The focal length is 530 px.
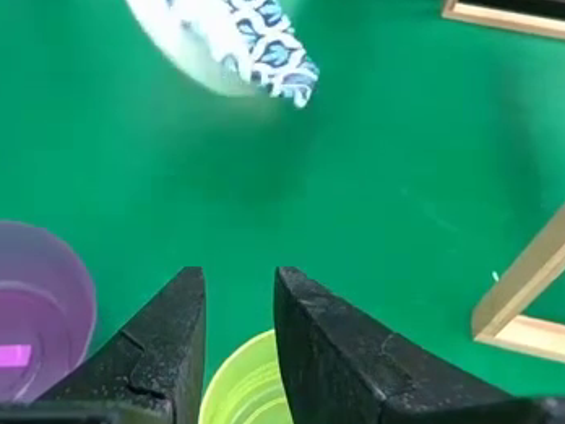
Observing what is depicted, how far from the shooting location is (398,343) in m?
0.08

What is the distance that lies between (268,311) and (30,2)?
1.331 feet

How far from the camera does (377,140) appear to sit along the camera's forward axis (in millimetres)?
421

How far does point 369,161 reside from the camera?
0.40 meters

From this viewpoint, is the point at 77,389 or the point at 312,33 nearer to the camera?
the point at 77,389

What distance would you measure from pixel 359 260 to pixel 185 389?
281mm

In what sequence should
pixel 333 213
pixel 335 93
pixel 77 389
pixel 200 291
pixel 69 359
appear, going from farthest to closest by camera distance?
pixel 335 93, pixel 333 213, pixel 69 359, pixel 200 291, pixel 77 389

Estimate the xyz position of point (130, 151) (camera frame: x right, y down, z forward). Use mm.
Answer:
(-112, -44, 373)

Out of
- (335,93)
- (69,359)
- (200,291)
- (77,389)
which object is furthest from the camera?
(335,93)

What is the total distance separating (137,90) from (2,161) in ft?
0.41

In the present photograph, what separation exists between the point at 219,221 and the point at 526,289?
17.5cm

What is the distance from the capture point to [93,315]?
23.6 cm

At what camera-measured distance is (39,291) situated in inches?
10.95

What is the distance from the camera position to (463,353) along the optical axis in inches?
12.24

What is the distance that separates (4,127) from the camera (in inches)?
14.56

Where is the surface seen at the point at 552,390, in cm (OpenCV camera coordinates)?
(14.2, 9.5, 30.6)

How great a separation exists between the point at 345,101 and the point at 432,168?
9.2 centimetres

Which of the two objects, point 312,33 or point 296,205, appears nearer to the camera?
point 296,205

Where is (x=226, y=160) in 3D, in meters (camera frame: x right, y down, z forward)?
(-0.042, -0.038, 0.383)

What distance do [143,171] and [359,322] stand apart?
0.30 m

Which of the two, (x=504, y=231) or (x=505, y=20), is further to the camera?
(x=505, y=20)

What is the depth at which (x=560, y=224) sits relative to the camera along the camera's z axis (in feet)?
0.84

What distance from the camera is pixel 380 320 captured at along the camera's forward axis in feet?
1.04
